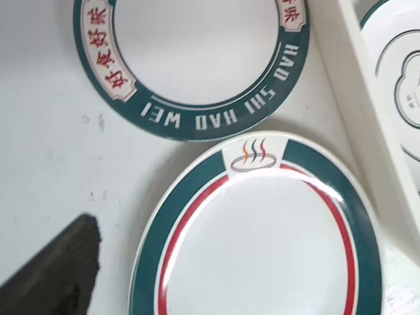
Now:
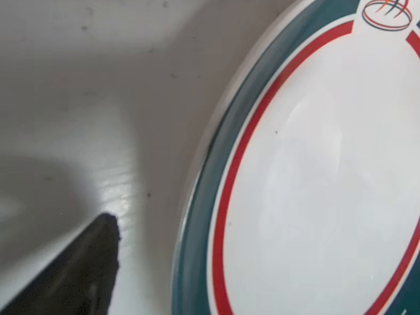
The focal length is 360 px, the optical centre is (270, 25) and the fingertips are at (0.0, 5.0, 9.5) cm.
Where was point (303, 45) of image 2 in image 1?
[188, 205]
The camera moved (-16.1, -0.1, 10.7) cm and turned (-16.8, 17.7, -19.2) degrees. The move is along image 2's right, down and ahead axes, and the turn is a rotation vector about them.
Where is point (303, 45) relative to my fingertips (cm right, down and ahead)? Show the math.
Match in image 1: (188, 205)
Lens distortion: small
With the camera's turn undone = (188, 205) rotated by (16.8, -17.7, 19.2) degrees = (30, 48)
Parallax in x = 30 - 303 = -273 px
Pixels from centre = 30 - 270 = -240 px
Depth = (focal length * move right - pixels from centre * move ahead) / parallax = (360 * (-16.1) - (-240) * 10.7) / (-273) = (-5796 - (-2568)) / (-273) = -3228 / (-273) = 11.8 cm
Right of the camera = (x - centre x) * depth / focal length = (303 - 270) * 11.8 / 360 = 1.1 cm
Down from the camera = (y - centre y) * depth / focal length = (45 - 25) * 11.8 / 360 = 0.7 cm
From the fingertips = (right, down, depth) - fingertips = (1.1, 0.7, 11.8) - (0.0, 5.0, 9.5) = (1.1, -4.3, 2.3) cm
Is that point where the fingertips would close? no
